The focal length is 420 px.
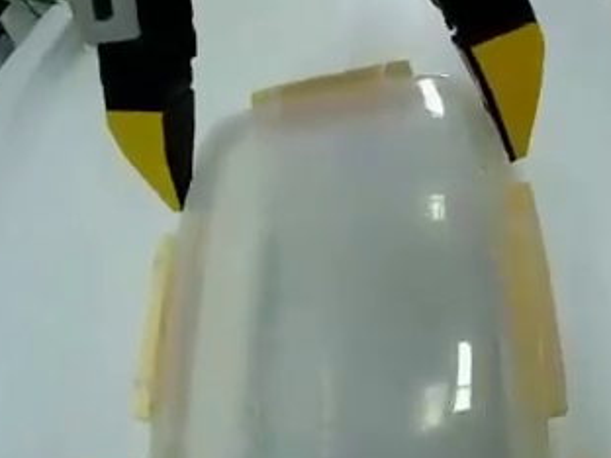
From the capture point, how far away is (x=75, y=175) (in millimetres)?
345

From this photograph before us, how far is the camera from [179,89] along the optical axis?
0.117m

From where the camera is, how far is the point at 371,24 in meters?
0.285

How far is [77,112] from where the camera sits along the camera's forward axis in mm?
421

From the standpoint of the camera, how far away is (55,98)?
49.3cm

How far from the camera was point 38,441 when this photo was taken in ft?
0.724

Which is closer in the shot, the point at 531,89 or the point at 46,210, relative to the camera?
the point at 531,89

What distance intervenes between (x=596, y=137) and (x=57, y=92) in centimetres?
62.9

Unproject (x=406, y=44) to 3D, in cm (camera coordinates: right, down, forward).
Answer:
(6.4, -12.8, 25.9)

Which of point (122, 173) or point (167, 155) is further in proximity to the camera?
point (122, 173)

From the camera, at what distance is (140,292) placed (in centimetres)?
23.6

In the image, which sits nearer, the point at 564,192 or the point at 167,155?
the point at 167,155

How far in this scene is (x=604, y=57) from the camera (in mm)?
199

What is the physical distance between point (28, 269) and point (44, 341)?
8.9cm

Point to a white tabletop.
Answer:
(4, 316)

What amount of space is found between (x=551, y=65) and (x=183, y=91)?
0.214m

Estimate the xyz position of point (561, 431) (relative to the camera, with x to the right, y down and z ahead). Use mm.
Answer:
(96, 76, 122)

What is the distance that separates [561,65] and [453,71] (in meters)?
0.069
